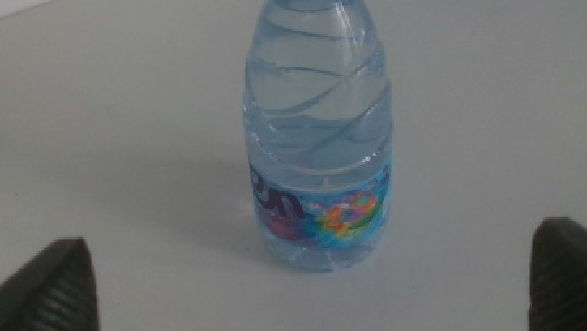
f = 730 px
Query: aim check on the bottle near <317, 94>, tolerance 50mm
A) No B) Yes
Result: B)
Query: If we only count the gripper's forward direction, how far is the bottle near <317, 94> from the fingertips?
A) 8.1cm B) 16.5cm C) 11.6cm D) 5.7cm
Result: B)
